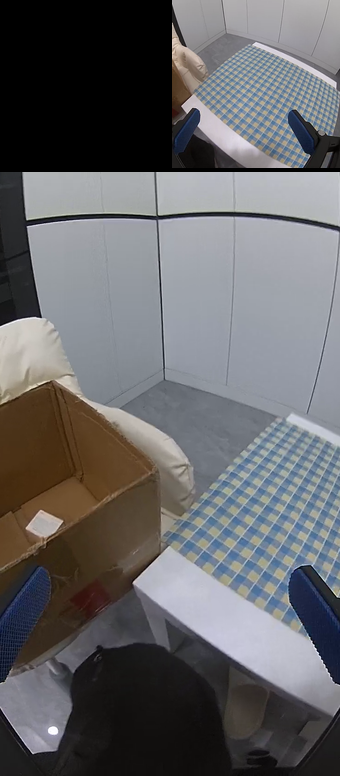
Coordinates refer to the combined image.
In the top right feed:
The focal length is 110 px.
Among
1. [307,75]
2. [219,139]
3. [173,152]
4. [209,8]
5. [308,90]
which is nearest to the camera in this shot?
[173,152]

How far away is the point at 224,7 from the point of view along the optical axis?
3.917ft

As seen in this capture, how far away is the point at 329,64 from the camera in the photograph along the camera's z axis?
110.2 cm

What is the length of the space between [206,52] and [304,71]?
125.4 centimetres

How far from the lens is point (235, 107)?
0.365m

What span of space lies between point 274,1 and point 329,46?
790 mm

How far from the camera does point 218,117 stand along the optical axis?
33.8 cm

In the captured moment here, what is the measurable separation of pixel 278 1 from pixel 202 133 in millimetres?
1468

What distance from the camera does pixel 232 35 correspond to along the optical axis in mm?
1536

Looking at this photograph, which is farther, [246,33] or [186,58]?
[246,33]

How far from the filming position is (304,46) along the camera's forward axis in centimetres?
114.2

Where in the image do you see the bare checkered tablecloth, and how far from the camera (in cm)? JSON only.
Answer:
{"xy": [268, 88], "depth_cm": 42.3}

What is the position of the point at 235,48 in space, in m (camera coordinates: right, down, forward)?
(-0.267, -0.462, 1.315)

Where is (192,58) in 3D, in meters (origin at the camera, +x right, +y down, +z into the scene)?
(-0.294, -0.120, 0.415)

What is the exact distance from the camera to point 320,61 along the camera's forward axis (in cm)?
114.8

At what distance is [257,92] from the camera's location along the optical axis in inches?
16.00

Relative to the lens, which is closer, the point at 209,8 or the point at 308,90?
the point at 308,90

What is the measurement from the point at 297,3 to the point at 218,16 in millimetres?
1097
